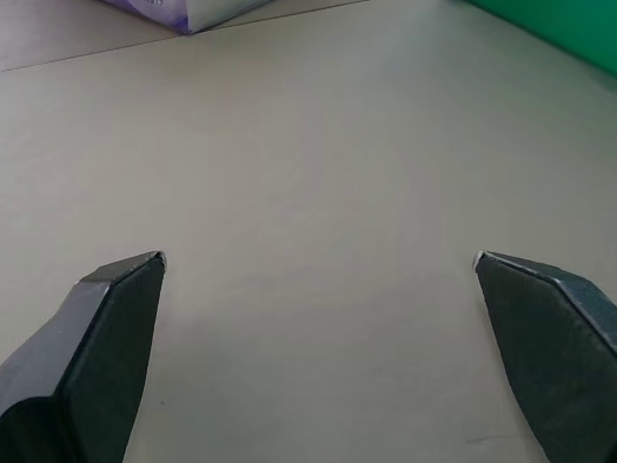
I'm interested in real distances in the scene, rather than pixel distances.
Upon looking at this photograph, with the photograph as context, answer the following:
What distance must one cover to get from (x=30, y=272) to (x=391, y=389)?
0.289 ft

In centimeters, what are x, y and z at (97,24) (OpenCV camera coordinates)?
(-9.1, -8.9, 19.6)

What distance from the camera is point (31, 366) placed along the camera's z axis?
58 mm

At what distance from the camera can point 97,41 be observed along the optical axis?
18.3 centimetres

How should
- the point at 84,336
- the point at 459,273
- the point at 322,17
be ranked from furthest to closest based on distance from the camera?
the point at 322,17, the point at 459,273, the point at 84,336

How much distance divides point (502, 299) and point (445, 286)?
0.01 meters

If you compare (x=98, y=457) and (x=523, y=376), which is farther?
(x=523, y=376)

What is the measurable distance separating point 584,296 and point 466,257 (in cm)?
4.0

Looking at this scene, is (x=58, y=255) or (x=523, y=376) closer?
(x=523, y=376)

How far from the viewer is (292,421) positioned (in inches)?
3.43

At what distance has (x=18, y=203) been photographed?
4.90 inches

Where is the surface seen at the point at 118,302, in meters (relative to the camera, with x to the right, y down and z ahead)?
(-0.031, 0.012, 0.074)

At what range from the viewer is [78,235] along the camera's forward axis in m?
0.12

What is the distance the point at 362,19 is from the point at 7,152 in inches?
6.04

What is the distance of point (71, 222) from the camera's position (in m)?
0.12

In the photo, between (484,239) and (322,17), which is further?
(322,17)

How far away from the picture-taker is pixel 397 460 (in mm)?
83

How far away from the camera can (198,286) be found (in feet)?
0.35

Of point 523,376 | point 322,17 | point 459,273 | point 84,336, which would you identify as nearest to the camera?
point 84,336

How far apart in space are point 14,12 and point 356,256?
0.20m

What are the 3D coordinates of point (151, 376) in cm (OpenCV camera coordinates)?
(-3.2, 2.9, 9.1)

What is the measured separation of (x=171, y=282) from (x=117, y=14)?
15.5 cm

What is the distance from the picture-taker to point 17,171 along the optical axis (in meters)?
0.13
